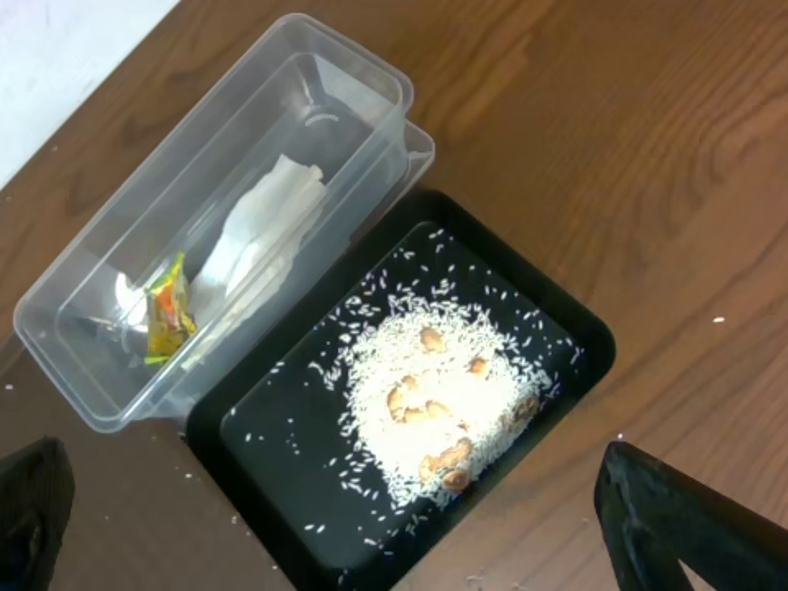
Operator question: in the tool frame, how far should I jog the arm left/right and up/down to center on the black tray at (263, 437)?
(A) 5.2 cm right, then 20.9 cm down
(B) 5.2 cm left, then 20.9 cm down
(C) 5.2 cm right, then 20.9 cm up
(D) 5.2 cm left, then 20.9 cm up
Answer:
(B) 5.2 cm left, then 20.9 cm down
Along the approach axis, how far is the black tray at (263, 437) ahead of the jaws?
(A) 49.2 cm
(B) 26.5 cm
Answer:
(B) 26.5 cm
